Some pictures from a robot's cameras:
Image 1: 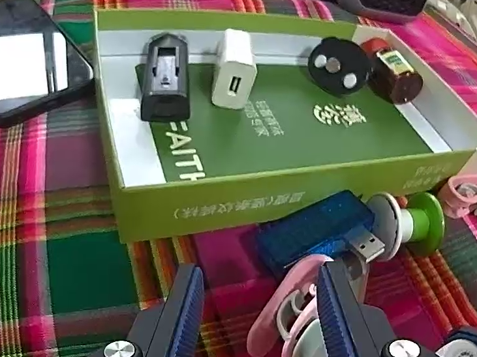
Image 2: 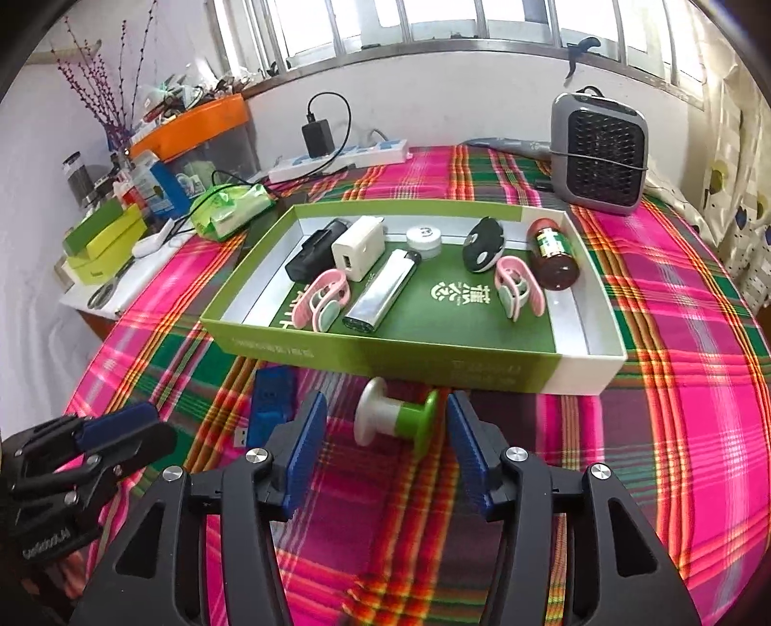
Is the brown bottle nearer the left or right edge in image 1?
right
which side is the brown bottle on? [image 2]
right
